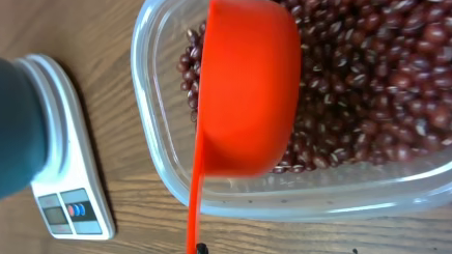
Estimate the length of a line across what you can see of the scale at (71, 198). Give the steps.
Actual size ~ 21.3 cm
Edges: (30, 54), (81, 238)
Size in pixels = sqrt((81 - 30)**2 + (238 - 54)**2) = 191 px
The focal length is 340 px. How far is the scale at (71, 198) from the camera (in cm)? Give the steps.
Depth = focal length * actual size / size in pixels = 340 * 21.3 / 191 = 37.9 cm
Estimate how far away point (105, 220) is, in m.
0.36
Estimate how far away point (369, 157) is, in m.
0.14
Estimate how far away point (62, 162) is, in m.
0.36
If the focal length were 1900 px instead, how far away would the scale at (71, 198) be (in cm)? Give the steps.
Depth = focal length * actual size / size in pixels = 1900 * 21.3 / 191 = 211.9 cm
